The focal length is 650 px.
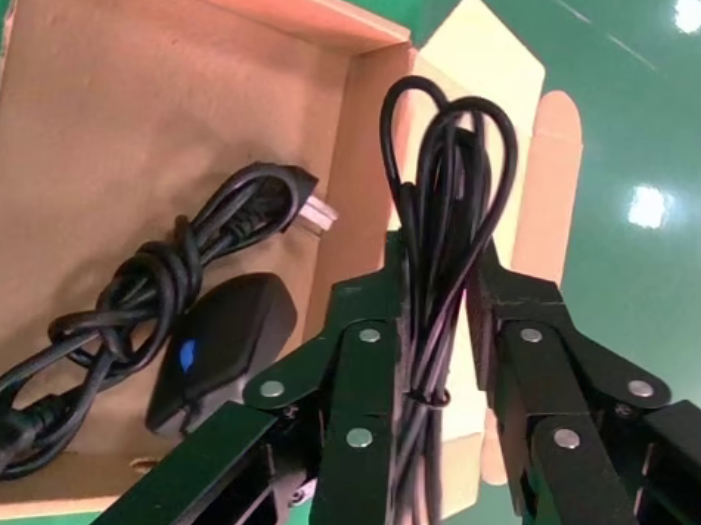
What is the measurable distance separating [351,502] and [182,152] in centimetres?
27.0

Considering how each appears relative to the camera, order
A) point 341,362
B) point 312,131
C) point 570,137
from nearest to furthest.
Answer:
point 341,362 < point 312,131 < point 570,137

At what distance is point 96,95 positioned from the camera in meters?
0.297

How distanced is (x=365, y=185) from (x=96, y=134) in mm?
134

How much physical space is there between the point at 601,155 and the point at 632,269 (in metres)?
0.125

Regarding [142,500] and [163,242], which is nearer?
[142,500]

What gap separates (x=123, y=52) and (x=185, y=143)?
4.9 centimetres

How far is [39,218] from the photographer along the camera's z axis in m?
0.288

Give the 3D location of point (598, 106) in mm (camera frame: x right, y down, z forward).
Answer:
(235, -148, 589)

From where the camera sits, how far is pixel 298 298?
1.204 ft

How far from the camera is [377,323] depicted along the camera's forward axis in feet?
0.381

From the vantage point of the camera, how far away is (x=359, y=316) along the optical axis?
120 mm

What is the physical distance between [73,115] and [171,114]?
4.4 centimetres

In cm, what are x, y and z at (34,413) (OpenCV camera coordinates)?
(-12.3, 5.9, 26.2)

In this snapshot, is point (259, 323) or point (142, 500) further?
point (259, 323)

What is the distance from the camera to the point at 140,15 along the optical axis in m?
0.303

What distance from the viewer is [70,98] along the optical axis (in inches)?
11.45

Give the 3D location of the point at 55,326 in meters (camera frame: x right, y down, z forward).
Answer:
(-0.123, 0.027, 0.281)

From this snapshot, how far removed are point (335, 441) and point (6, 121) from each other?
0.822 ft

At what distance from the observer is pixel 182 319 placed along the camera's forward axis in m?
0.310

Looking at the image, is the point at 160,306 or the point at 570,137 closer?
the point at 160,306

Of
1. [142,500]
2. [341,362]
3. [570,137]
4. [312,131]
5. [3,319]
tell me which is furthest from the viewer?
[570,137]

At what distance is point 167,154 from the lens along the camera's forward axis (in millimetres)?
317
